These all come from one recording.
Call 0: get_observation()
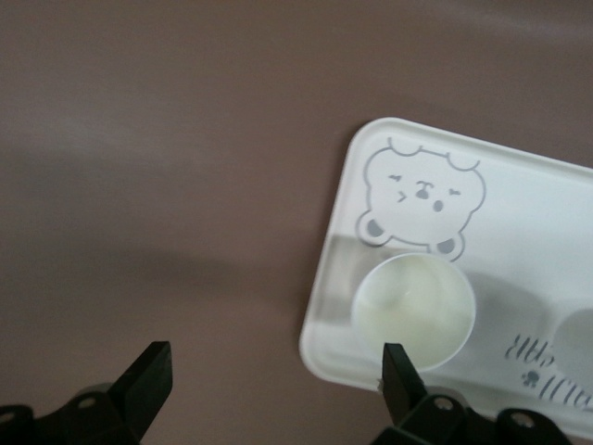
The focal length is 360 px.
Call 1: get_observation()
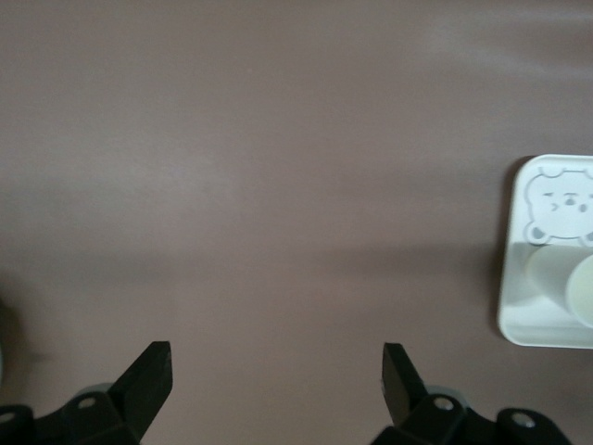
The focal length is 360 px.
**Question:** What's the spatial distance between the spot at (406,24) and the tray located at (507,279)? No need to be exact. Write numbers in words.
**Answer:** thirty-one centimetres

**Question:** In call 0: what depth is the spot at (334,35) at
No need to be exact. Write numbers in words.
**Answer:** twenty-eight centimetres

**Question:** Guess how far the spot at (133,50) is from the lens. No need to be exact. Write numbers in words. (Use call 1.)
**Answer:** forty centimetres

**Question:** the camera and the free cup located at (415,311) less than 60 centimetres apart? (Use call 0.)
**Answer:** yes

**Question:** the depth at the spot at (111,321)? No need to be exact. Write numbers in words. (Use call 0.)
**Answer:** thirty centimetres

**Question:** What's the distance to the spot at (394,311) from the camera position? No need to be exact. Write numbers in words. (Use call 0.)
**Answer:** thirty centimetres

